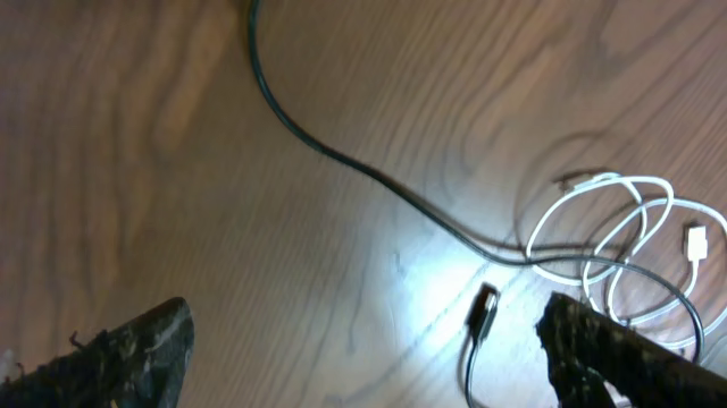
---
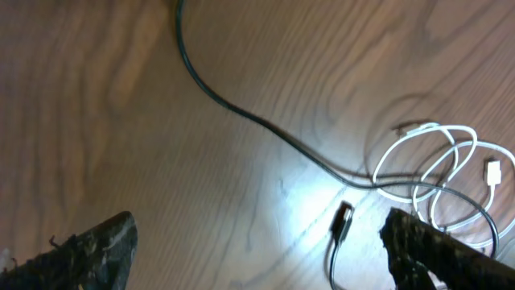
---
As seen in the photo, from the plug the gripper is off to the left.
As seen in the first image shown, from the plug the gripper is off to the left.
